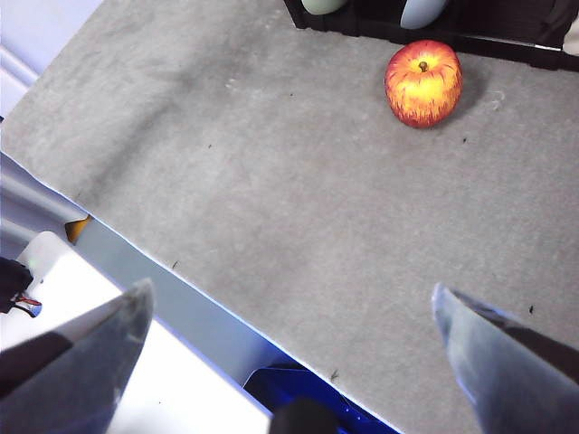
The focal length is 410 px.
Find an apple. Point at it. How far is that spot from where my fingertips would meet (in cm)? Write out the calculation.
Where the fingertips would meet: pixel (296, 294), depth ≈ 13.4 cm
Apple: pixel (422, 79), depth ≈ 35.9 cm
Ahead = object depth − fingertip depth = 35.9 − 13.4 = 22.5 cm
Right of the fingertips ≈ 11.1 cm
Down from the fingertips ≈ -14.6 cm
Distance = √(ahead² + right² + down²) = √(22.5² + 11.1² + (-14.6)²) = 29.0 cm
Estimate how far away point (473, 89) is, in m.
0.409
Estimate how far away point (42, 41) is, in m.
1.279
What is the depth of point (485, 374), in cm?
10.6
